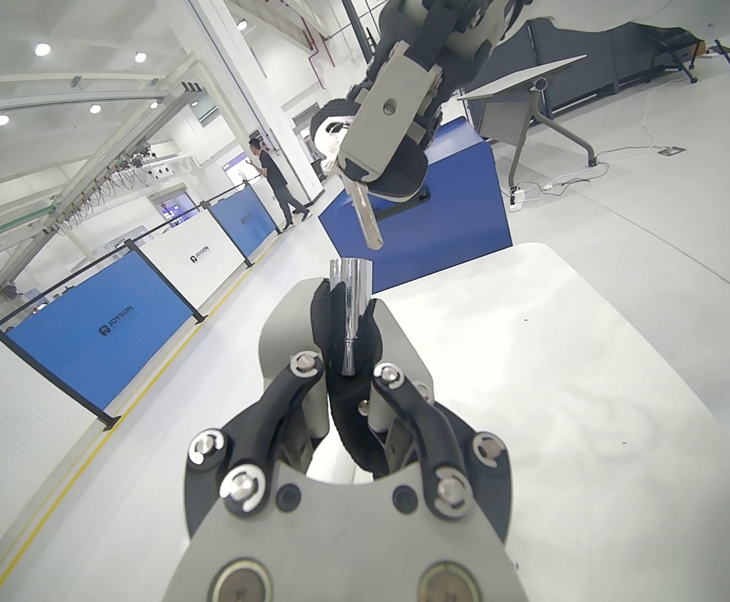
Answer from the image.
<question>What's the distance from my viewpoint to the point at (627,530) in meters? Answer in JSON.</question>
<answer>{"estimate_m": 0.20}</answer>
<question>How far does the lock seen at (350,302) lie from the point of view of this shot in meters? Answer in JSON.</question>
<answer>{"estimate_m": 0.12}</answer>
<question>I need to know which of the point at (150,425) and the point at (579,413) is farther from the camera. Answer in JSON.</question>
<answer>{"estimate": "point at (150,425)"}</answer>
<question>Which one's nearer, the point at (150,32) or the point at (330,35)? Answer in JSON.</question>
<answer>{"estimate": "point at (150,32)"}</answer>
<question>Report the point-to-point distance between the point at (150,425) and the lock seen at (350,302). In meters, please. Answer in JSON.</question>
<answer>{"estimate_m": 2.68}</answer>
